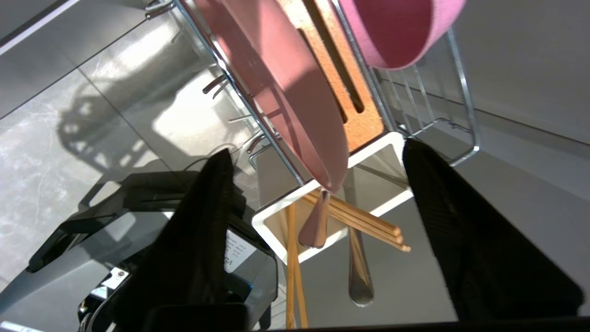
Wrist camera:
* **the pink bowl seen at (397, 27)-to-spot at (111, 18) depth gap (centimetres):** 44
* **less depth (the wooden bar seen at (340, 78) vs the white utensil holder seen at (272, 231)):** wooden bar
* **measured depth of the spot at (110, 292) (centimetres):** 74
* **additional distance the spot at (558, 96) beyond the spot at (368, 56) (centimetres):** 6
